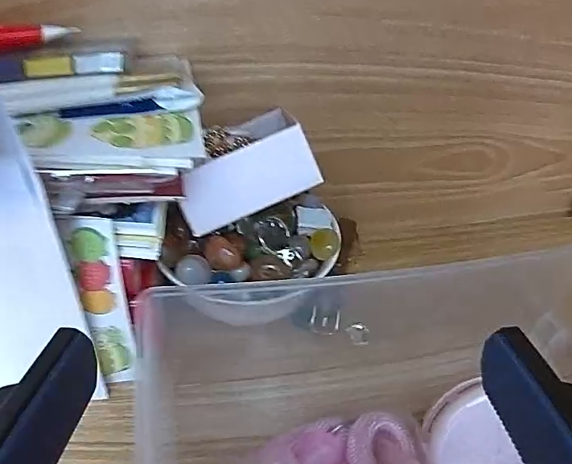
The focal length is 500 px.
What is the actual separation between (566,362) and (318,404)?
0.531 ft

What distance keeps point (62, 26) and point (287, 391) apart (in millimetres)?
228

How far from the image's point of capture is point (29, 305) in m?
0.198

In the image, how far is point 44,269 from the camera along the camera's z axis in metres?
0.186

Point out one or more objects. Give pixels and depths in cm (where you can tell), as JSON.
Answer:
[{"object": "white box", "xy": [254, 179], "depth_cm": 24.3}, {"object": "round pink gadget", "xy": [467, 448]}]

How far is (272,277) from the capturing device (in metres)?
0.256

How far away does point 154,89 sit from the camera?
211 millimetres

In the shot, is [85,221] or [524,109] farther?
[524,109]

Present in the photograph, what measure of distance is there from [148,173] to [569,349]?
0.269 metres

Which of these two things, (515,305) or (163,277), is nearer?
(163,277)

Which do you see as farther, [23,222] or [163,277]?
[163,277]

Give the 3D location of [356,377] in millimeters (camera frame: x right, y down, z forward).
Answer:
(40, 84, 275)

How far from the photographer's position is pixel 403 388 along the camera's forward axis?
0.884ft

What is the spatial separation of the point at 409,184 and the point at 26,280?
0.875 feet

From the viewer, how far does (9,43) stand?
0.205 metres

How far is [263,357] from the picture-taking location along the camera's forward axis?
27.9 centimetres

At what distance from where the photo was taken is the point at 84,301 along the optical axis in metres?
0.217

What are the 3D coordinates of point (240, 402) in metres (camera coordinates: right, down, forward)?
(-0.024, 0.093, 0.257)
